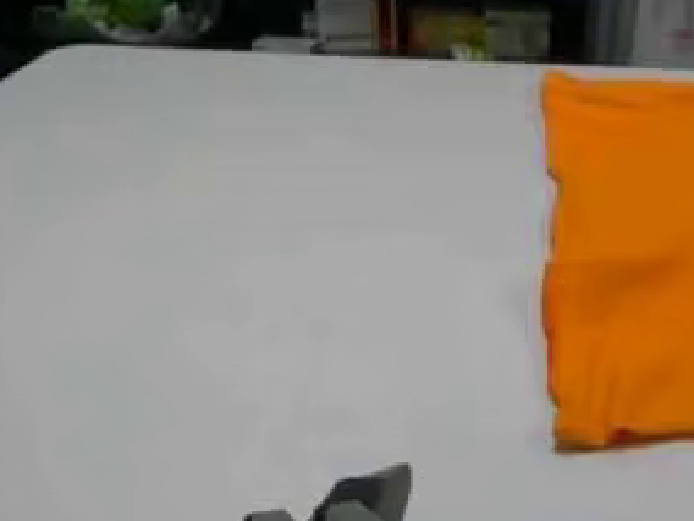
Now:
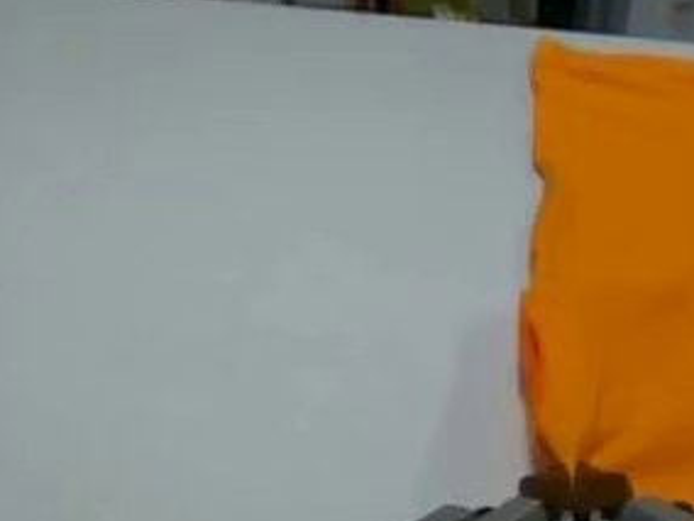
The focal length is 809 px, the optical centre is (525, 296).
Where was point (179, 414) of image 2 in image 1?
[284, 358]
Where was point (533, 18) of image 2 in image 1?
[546, 50]
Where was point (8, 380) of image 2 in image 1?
[158, 339]
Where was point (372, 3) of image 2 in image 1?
[395, 45]
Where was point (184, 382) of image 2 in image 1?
[285, 337]
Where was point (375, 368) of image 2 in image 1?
[423, 324]
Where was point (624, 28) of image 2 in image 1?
[629, 55]
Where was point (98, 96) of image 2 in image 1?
[188, 136]
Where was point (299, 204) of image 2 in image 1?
[356, 211]
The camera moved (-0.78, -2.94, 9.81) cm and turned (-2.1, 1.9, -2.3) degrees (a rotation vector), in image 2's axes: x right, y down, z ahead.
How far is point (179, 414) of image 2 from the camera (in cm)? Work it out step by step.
Match in image 1: (284, 358)
Lens distortion: small
Without the rotation = (284, 358) rotated by (2.1, -1.9, 2.3) degrees = (253, 318)
Disparity in y = 318 - 414 = -96 px
Pixels from centre = 318 - 296 = 22 px
Depth = (focal length * move down - pixels from centre * move ahead) / disparity = (809 * (-2.94) - 22 * 9.81) / (-96) = (-2378.46 - 215.82) / (-96) = -2594.28 / (-96) = 27.0 cm
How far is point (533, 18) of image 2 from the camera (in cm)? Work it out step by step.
Match in image 1: (546, 50)
Lens distortion: small
Without the rotation = (546, 50) rotated by (2.1, -1.9, 2.3) degrees = (530, 18)
Disparity in x = 530 - 533 = -3 px, too small to triangulate
Depth ≈ 167.4 cm
